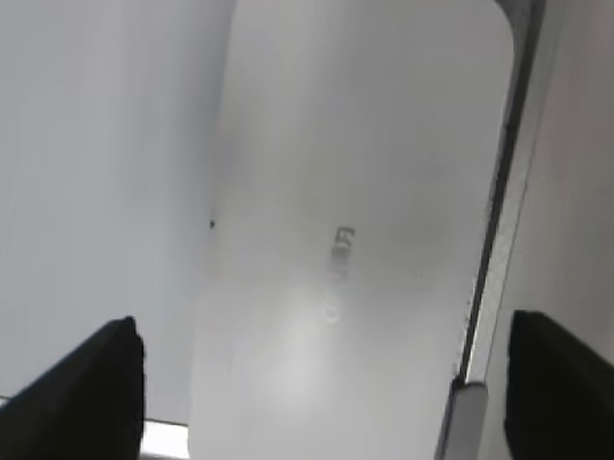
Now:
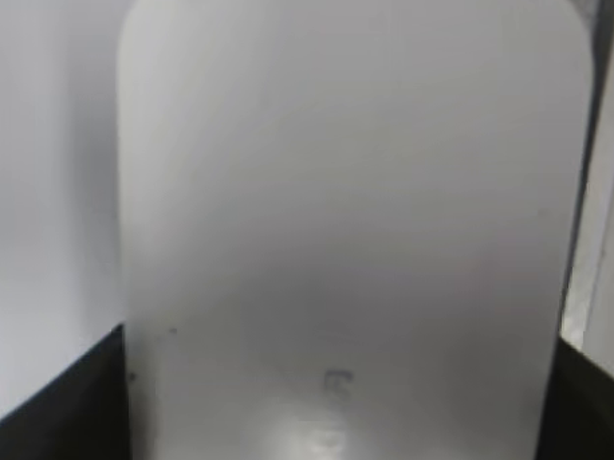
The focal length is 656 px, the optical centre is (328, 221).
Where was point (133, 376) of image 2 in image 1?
[212, 222]
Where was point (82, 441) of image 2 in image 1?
on the gripper
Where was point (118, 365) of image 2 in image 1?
on the gripper
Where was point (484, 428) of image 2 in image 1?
[435, 280]
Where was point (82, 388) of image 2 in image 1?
on the gripper
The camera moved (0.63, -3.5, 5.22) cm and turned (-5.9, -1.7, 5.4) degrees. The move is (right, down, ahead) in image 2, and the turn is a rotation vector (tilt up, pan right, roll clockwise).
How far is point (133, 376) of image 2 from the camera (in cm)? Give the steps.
Match in image 1: (212, 222)
Lens distortion: small
With the camera's turn undone = (212, 222) rotated by (5.9, 1.7, -5.4) degrees = (229, 164)
Shift in y = 164 - 376 = -212 px
Pixels from centre = 164 - 221 = -57 px
Depth = (focal length × move down - pixels from centre × move ahead) / shift = (656 × (-3.5) - (-57) × 5.22) / (-212) = (-2296 - (-297.54)) / (-212) = -1998.46 / (-212) = 9.4 cm
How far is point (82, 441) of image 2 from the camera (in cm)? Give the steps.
Match in image 1: it moves with the camera, so can't triangulate
Depth ≈ 8.6 cm
